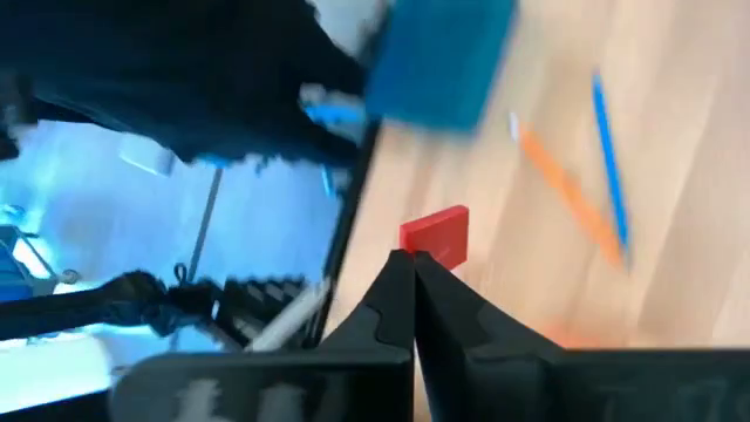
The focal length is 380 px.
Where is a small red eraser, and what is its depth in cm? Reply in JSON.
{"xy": [436, 235], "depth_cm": 11.8}
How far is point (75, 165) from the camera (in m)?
2.670
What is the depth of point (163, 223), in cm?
199.2
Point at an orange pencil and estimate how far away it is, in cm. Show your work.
Position in the image: (594, 223)
Opposite edges: (510, 116), (621, 257)
Size in pixels = √((621 − 510)² + (257 − 116)²) = 179 px
True size ≈ 18.2 cm
Depth = focal length × true size ÷ size in pixels = 380 × 18.2 ÷ 179 = 38.6 cm
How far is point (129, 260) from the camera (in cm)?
212.2
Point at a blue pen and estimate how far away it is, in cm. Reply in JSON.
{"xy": [600, 106], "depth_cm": 37.1}
